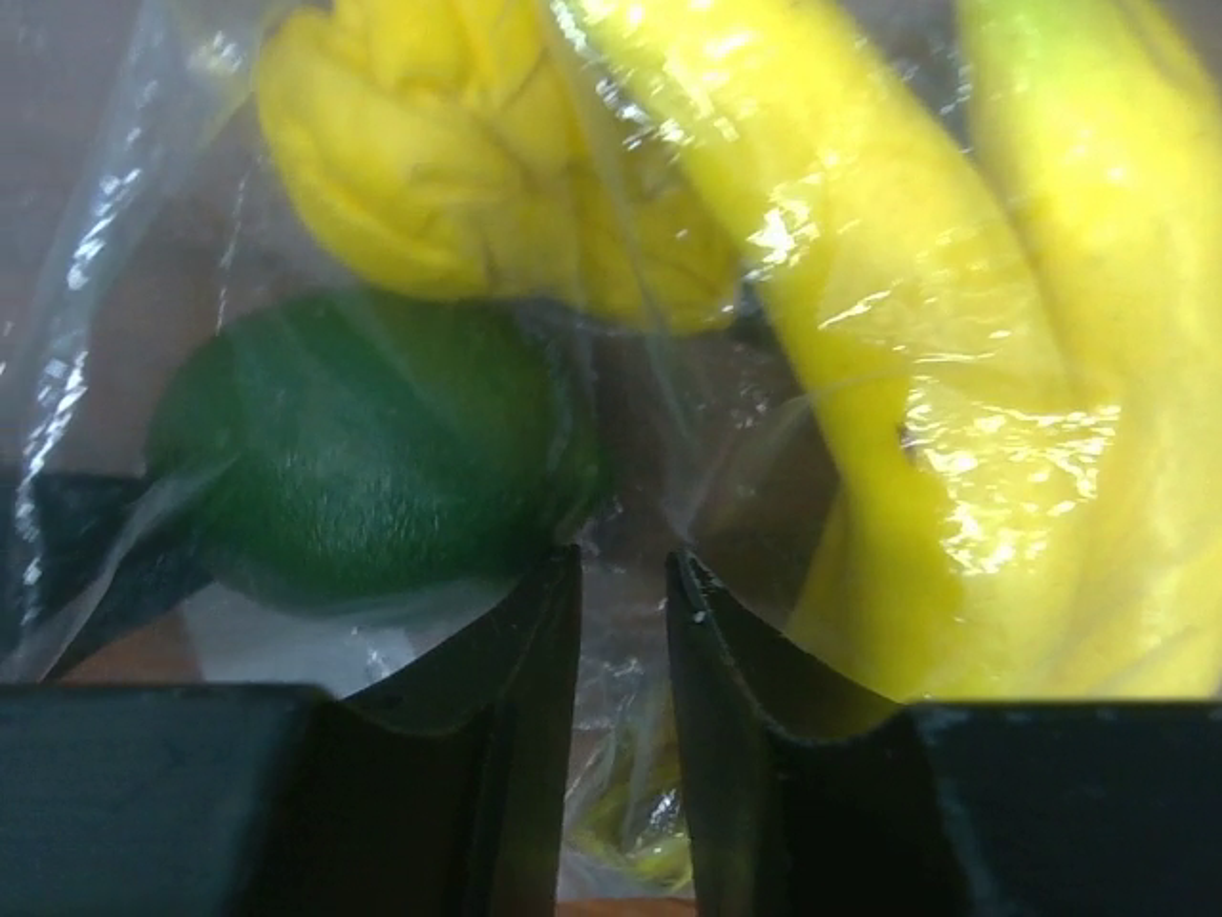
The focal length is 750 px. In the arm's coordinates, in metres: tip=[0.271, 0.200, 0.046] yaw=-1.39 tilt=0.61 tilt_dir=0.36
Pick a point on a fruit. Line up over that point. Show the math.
Fruit: pixel (367, 444)
Going straight down, the gripper lands at: (629, 531)
Error right in the picture ~ -0.039 m
Error up in the picture ~ 0.028 m
Picture right, in the arm's axes = (cos(yaw), sin(yaw)) = (cos(-1.39), sin(-1.39)) = (0.180, -0.984)
Picture up, in the arm's axes = (-sin(yaw), cos(yaw)) = (0.984, 0.180)
Move = error right * picture right + error up * picture up = -0.039 * (0.180, -0.984) + 0.028 * (0.984, 0.180) = (0.021, 0.043) m
New position = tip + move = (0.271, 0.200) + (0.021, 0.043) = (0.292, 0.243) m
Length of the move = sqrt(0.021**2 + 0.043**2) = 0.048 m
Lined up before moving (within 0.02 m)? 0.048 >= 0.02, so no
